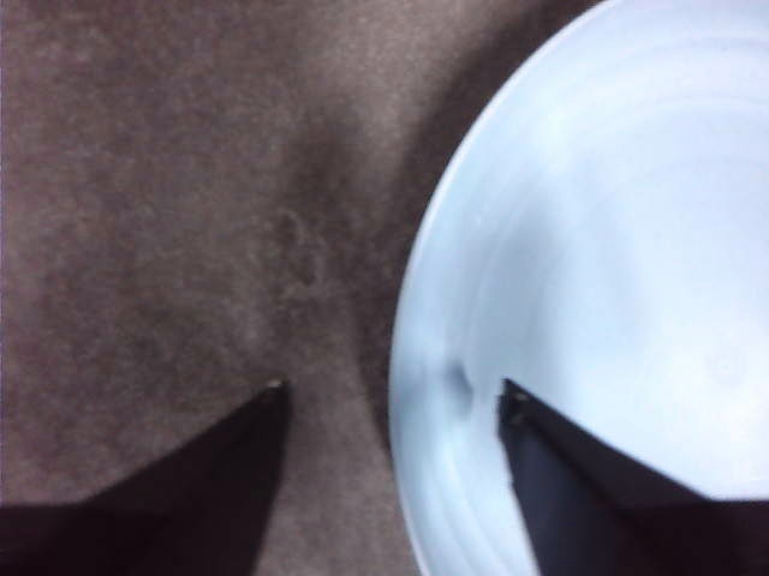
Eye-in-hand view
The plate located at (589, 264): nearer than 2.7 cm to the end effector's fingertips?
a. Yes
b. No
b
